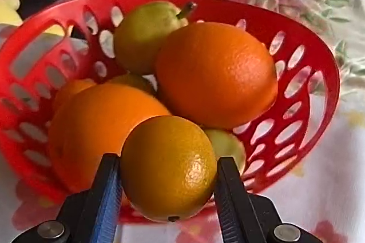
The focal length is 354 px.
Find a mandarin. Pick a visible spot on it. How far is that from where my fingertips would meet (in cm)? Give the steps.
Where the fingertips would meet: pixel (169, 170), depth ≈ 12.9 cm
Mandarin: pixel (168, 169), depth ≈ 10.3 cm
Ahead = object depth - fingertip depth = 10.3 - 12.9 = -2.6 cm
Right of the fingertips ≈ -0.1 cm
Down from the fingertips ≈ -0.8 cm
Straight-line distance = sqrt(ahead^2 + right^2 + down^2) = sqrt((-2.6)^2 + (-0.1)^2 + (-0.8)^2) = 2.7 cm
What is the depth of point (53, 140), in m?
0.201
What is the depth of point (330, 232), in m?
0.222
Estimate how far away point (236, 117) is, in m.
0.247
